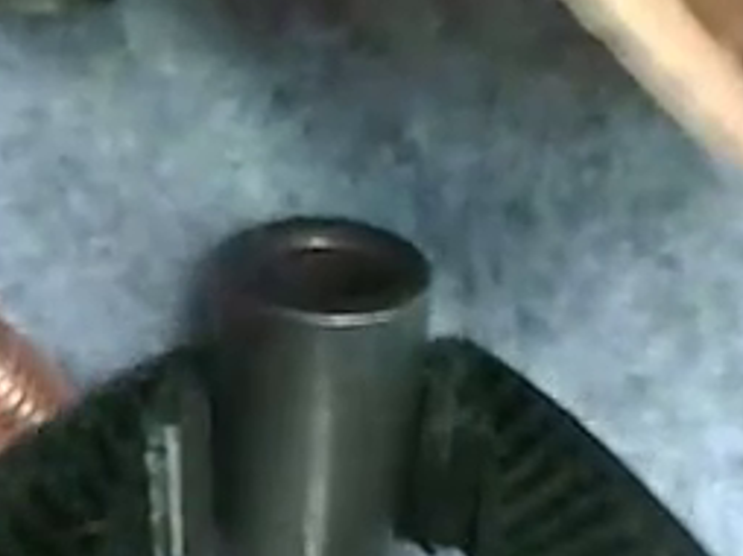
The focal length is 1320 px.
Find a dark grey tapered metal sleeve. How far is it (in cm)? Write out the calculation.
Location: (320, 299)
Edge pixels: (214, 433), (413, 441)
Apparent span = √((413 - 214)² + (441 - 433)²) = 199 px
True span ≈ 1.6 cm
Depth = focal length × true span / apparent span = 1320 × 1.6 / 199 = 10.6 cm
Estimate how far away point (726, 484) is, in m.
0.125
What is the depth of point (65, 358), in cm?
12.1
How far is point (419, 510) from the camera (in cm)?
11.0
